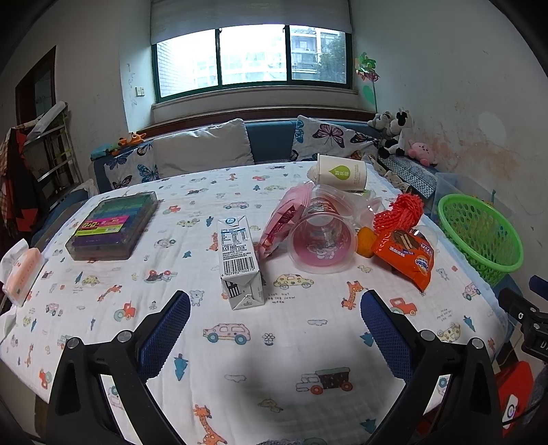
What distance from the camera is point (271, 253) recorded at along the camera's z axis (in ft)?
1.053

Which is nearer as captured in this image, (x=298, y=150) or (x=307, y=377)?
(x=307, y=377)

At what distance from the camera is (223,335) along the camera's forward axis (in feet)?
0.702

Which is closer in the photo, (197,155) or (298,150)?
(197,155)

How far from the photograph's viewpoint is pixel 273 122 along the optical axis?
124.3 cm

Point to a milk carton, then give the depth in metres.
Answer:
(240, 260), 0.221 metres

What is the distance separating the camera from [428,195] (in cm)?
89.3

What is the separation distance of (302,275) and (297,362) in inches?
4.86

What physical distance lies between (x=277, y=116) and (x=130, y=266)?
4.988 feet

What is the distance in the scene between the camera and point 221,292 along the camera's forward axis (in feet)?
0.870

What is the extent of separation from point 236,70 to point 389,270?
7.172ft

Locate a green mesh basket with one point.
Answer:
[480, 236]

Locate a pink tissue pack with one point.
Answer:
[22,270]

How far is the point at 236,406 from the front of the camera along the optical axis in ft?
0.486

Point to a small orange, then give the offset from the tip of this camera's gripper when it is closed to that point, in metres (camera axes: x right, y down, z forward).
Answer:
(365, 241), offset (0.141, -0.021, 0.171)

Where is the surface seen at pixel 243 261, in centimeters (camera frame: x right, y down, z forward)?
(-3.1, 3.0, 22.1)

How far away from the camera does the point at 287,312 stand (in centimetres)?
23.8

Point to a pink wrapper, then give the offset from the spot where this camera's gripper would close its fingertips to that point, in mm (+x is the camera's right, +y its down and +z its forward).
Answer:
[281,219], offset (10, -51, 127)

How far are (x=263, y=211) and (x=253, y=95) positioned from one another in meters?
1.750

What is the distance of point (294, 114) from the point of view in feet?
4.777

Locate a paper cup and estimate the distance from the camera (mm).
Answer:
(343, 173), 316 mm

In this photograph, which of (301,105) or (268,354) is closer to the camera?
(268,354)

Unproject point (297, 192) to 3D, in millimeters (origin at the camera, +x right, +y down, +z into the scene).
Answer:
(29, -50, 255)
